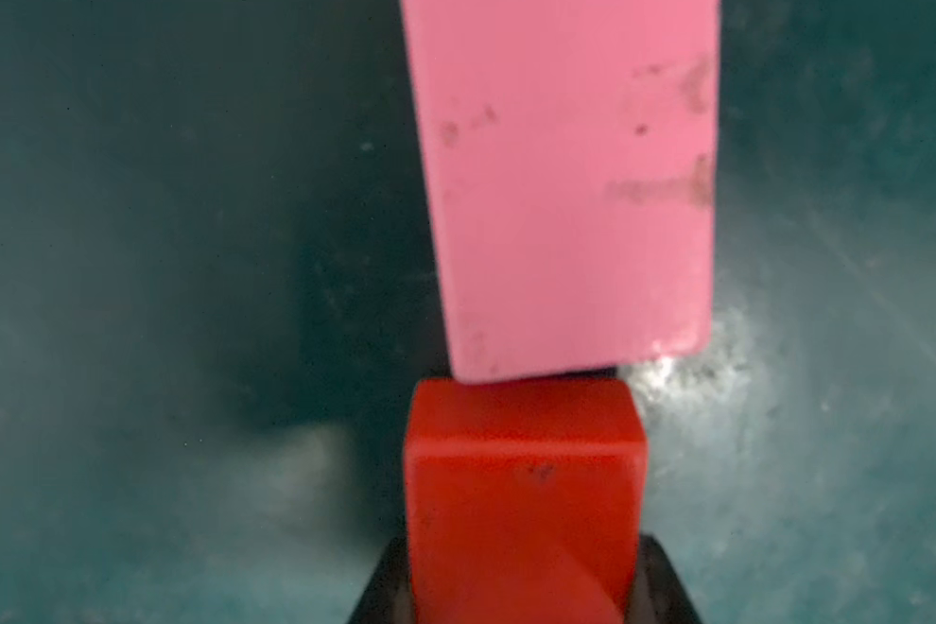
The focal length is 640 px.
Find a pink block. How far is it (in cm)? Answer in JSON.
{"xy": [535, 195], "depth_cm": 6.2}
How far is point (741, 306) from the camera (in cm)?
8.1
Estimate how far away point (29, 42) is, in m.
0.07
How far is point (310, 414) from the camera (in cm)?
8.2
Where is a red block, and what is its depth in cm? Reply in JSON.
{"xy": [522, 455], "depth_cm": 7.0}
